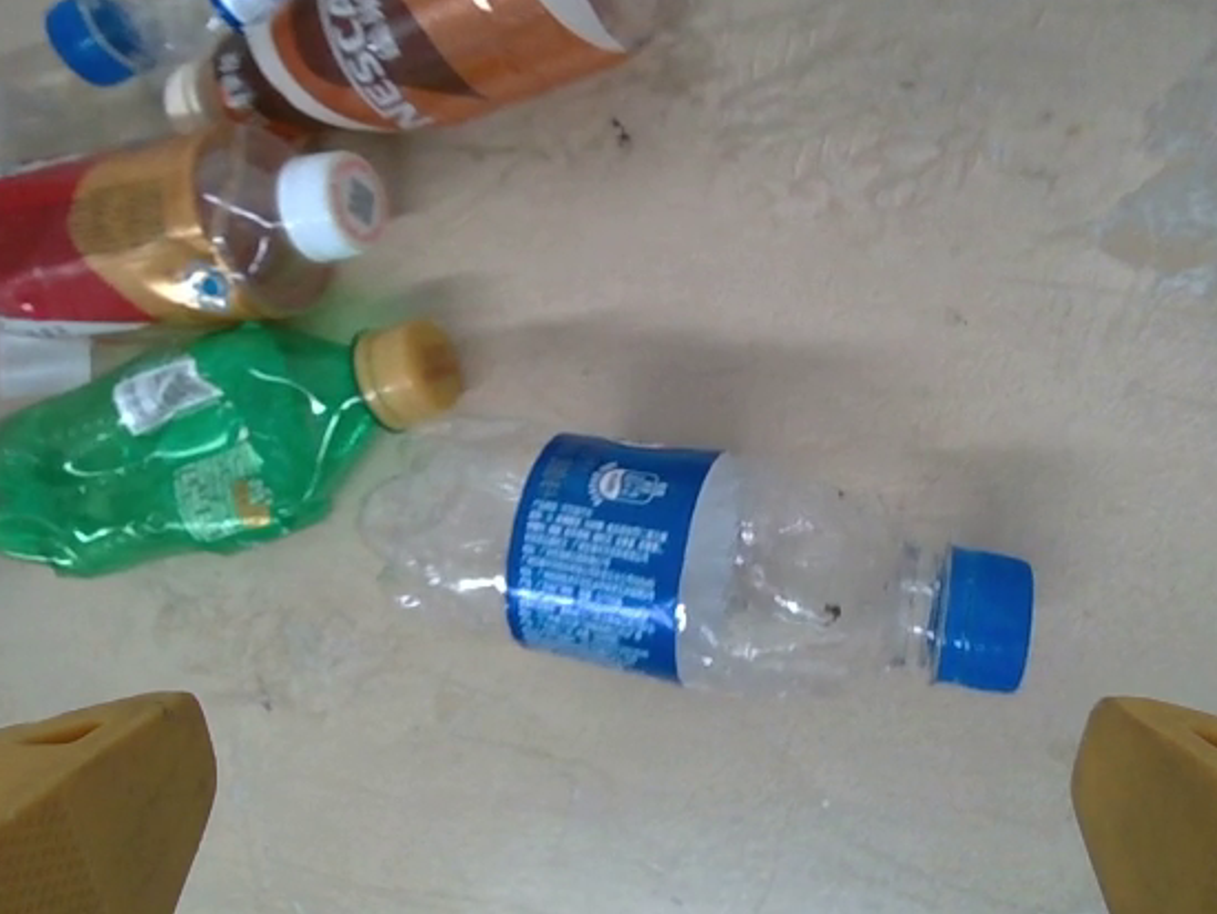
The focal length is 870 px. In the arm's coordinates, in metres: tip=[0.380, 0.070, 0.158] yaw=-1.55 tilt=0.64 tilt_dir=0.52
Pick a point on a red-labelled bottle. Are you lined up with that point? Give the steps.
Red-labelled bottle: at (144, 251)
Spot straight below the gripper: (795, 620)
Gap right in the image ~ -0.183 m
Gap up in the image ~ 0.095 m
Image right, in the arm's axes = (cos(yaw), sin(yaw)) = (cos(-1.55), sin(-1.55)) = (0.021, -1.000)
Image up, in the arm's axes = (-sin(yaw), cos(yaw)) = (1.000, 0.021)
Move = gap right * image right + gap up * image up = -0.183 * (0.021, -1.000) + 0.095 * (1.000, 0.021) = (0.091, 0.185) m
New position = tip + move = (0.380, 0.070) + (0.091, 0.185) = (0.471, 0.255) m
Length of the move = sqrt(0.091**2 + 0.185**2) = 0.206 m
Lined up (within 0.02 m)? 0.206 >= 0.02, so no
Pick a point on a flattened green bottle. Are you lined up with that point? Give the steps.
Flattened green bottle: at (178, 461)
Spot straight below the gripper: (795, 620)
Gap right in the image ~ -0.191 m
Gap up in the image ~ 0.036 m
Image right, in the arm's axes = (cos(yaw), sin(yaw)) = (cos(-1.55), sin(-1.55)) = (0.021, -1.000)
Image up, in the arm's axes = (-sin(yaw), cos(yaw)) = (1.000, 0.021)
Move = gap right * image right + gap up * image up = -0.191 * (0.021, -1.000) + 0.036 * (1.000, 0.021) = (0.032, 0.192) m
New position = tip + move = (0.380, 0.070) + (0.032, 0.192) = (0.412, 0.262) m
Length of the move = sqrt(0.032**2 + 0.192**2) = 0.195 m
Lined up (within 0.02 m)? 0.195 >= 0.02, so no
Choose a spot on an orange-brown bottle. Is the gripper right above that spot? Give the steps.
Orange-brown bottle: at (432, 7)
Spot straight below the gripper: (795, 620)
Gap right in the image ~ -0.084 m
Gap up in the image ~ 0.145 m
Image right, in the arm's axes = (cos(yaw), sin(yaw)) = (cos(-1.55), sin(-1.55)) = (0.021, -1.000)
Image up, in the arm's axes = (-sin(yaw), cos(yaw)) = (1.000, 0.021)
Move = gap right * image right + gap up * image up = -0.084 * (0.021, -1.000) + 0.145 * (1.000, 0.021) = (0.143, 0.087) m
New position = tip + move = (0.380, 0.070) + (0.143, 0.087) = (0.523, 0.157) m
Length of the move = sqrt(0.143**2 + 0.087**2) = 0.167 m
Lined up (within 0.02 m)? 0.167 >= 0.02, so no
